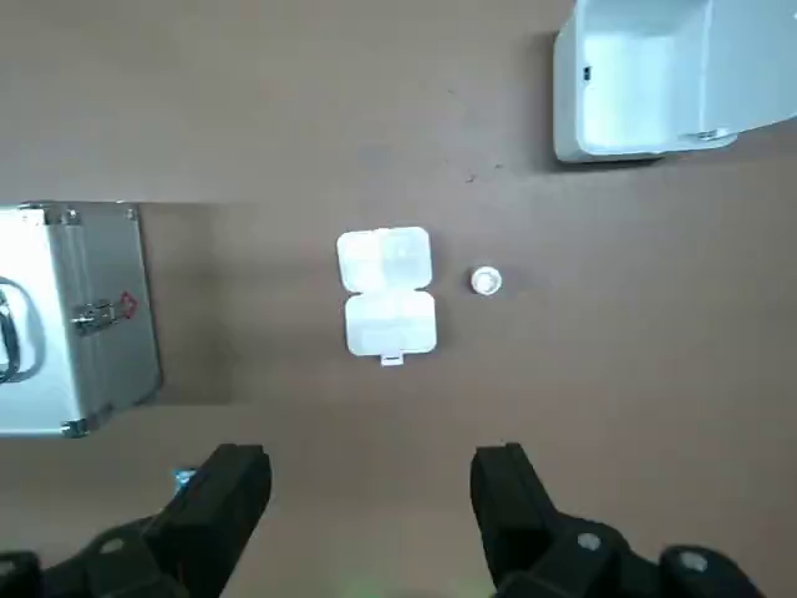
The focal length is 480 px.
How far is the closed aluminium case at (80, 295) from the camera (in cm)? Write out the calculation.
True size ≈ 24.7 cm
Edge pixels: (80, 202), (80, 435)
Apparent size = 435 - 202 = 233 px
Depth = focal length · true size / apparent size = 480 · 24.7 / 233 = 50.9 cm
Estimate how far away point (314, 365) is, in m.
0.636
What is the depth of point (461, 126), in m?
0.565
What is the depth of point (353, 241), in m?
0.580
